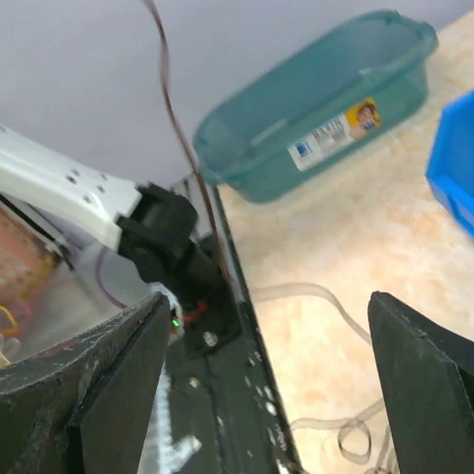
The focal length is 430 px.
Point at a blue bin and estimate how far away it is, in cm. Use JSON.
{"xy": [263, 116], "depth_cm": 73.5}
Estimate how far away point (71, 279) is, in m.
0.742
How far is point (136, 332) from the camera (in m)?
0.113
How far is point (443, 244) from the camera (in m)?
0.424
